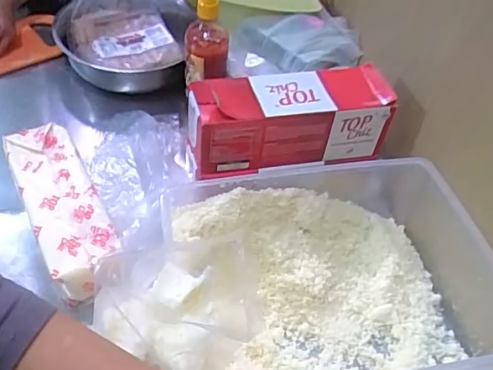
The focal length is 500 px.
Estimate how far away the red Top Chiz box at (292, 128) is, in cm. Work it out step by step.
Edges: (186, 132), (397, 107)
True span ≈ 29.4 cm
Span in the image = √((397 − 186)² + (132 − 107)²) = 212 px
Distance from the camera = focal length × true span ÷ span in the image = 500 × 29.4 ÷ 212 = 69.3 cm
